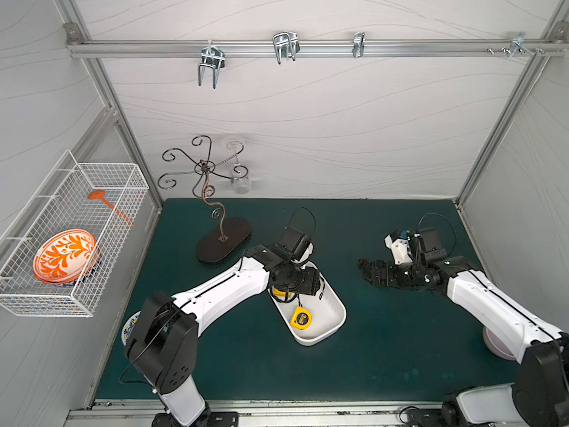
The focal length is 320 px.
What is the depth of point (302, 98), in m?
0.949
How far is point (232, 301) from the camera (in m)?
0.547
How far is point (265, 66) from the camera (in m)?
0.883
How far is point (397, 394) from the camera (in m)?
0.804
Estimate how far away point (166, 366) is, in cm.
45.0
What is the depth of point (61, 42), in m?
0.768
